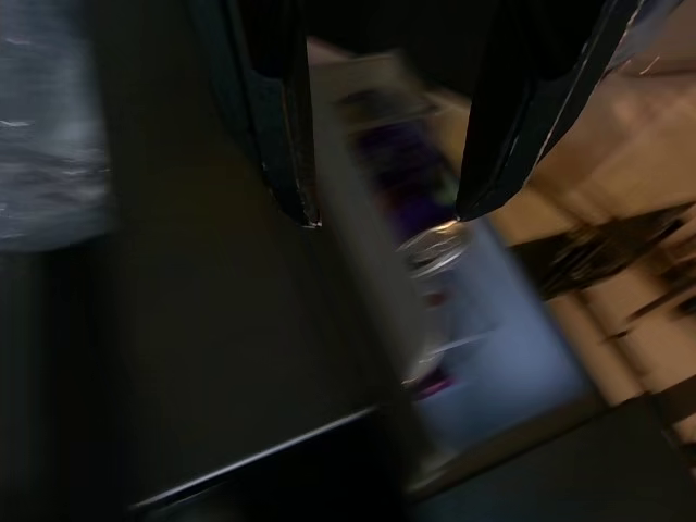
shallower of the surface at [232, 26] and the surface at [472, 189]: surface at [232, 26]
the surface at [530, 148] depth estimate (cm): 8
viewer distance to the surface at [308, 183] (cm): 9
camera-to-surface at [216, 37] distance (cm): 6
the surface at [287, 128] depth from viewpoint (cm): 8
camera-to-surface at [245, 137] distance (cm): 8
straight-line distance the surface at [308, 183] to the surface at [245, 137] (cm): 2
